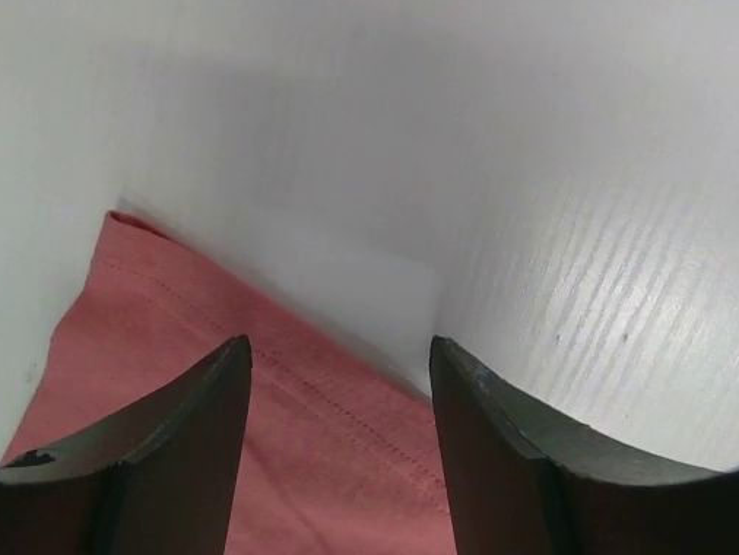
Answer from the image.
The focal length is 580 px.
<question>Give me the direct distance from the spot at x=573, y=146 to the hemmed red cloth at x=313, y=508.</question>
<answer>12.4 cm.</answer>
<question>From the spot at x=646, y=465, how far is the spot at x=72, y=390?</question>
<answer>16.5 cm.</answer>
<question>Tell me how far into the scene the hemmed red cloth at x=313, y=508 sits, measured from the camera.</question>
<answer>17.3 cm.</answer>
